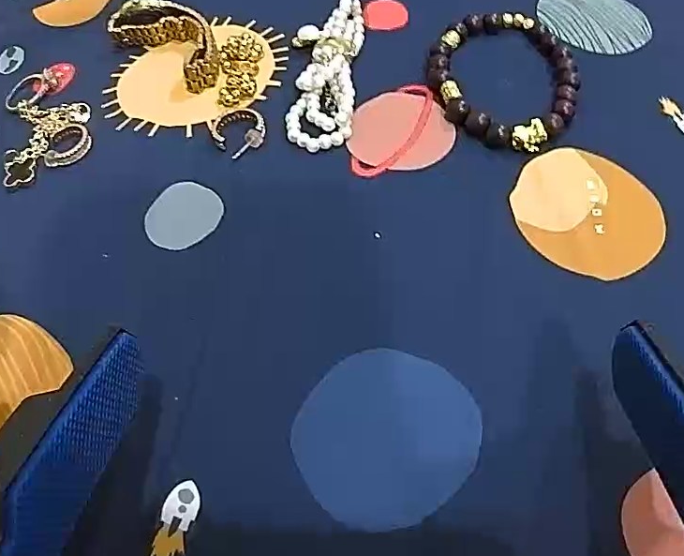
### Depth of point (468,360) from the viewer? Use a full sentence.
The range from the camera to point (468,360) is 5.4in.

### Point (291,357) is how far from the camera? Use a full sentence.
Measured from the camera, point (291,357) is 5.6in away.

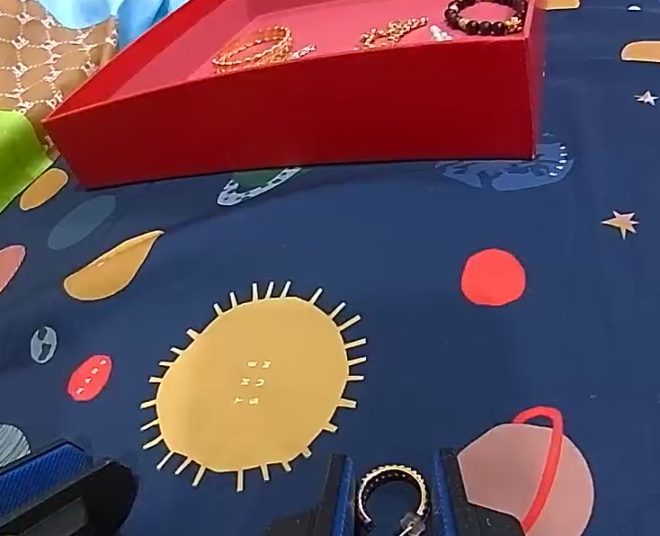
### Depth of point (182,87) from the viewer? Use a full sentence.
The range from the camera to point (182,87) is 8.7in.

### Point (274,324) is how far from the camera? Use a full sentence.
Measured from the camera, point (274,324) is 6.9in away.

